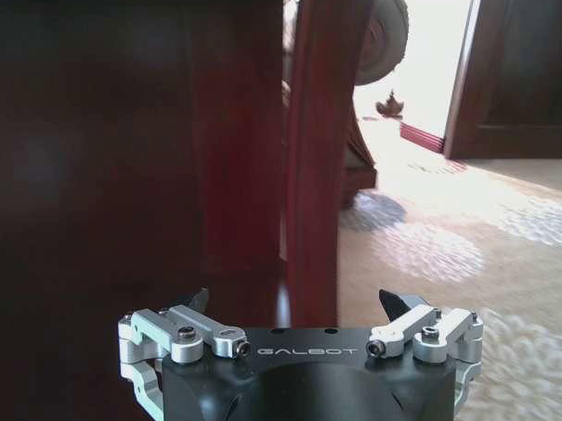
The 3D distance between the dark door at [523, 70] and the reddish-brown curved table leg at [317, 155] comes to 1.814 m.
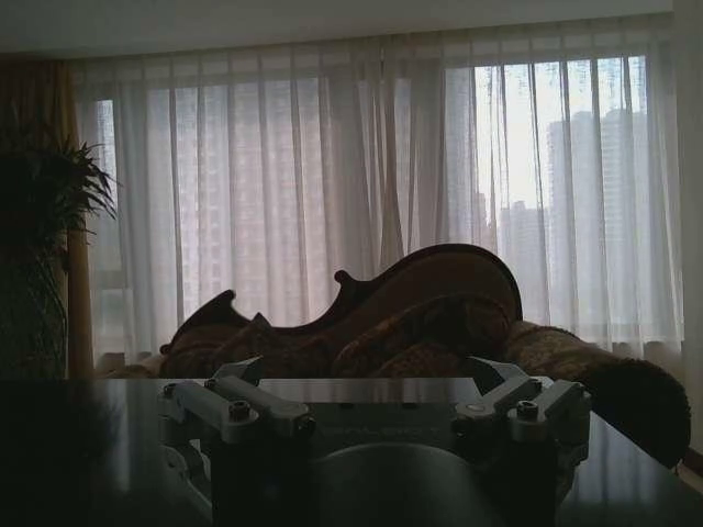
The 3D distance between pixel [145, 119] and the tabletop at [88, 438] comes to 2.604 m.
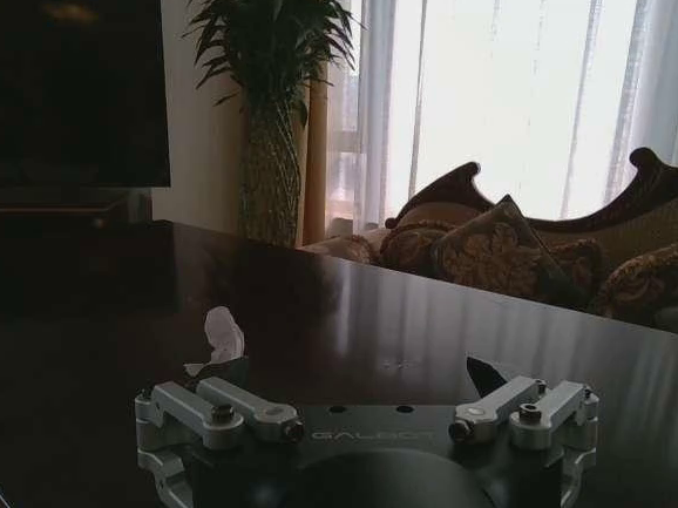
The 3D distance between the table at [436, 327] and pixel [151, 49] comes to 2.289 m.
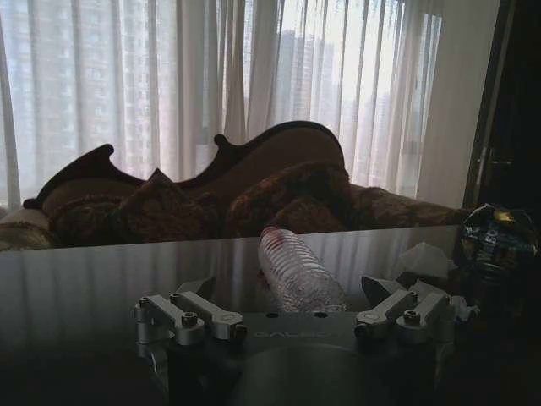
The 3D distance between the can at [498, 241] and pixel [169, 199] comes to 1.197 m.
